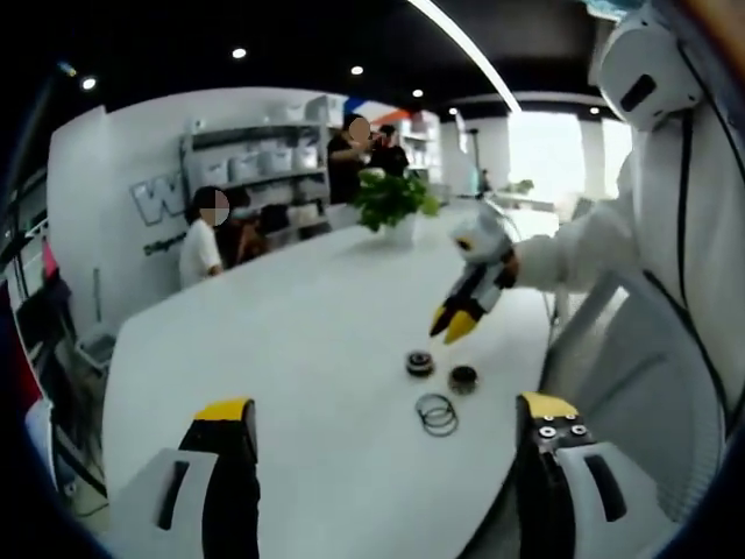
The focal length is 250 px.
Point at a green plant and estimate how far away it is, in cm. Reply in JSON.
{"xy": [387, 198], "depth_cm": 86.2}
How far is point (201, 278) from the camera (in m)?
1.122
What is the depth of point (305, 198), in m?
2.861
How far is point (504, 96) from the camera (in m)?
2.850
